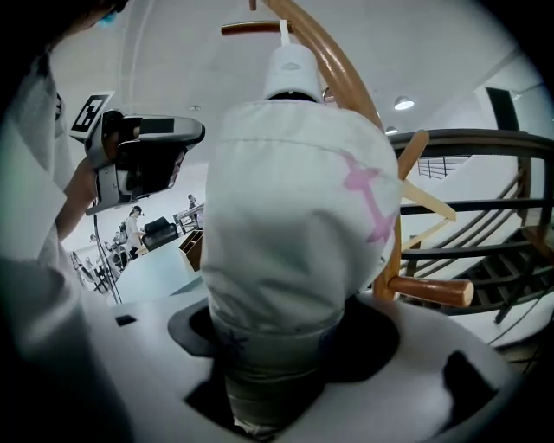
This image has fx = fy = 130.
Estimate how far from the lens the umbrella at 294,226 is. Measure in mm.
Somewhere near 50 mm.
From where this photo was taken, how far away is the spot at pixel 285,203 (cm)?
About 4.9 cm.
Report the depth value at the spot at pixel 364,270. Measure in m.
Around 0.060 m.
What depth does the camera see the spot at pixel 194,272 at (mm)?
I'd say 415 mm.
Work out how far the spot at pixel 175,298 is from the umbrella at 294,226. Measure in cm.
It's about 46.6 cm.
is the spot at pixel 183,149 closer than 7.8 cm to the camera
no
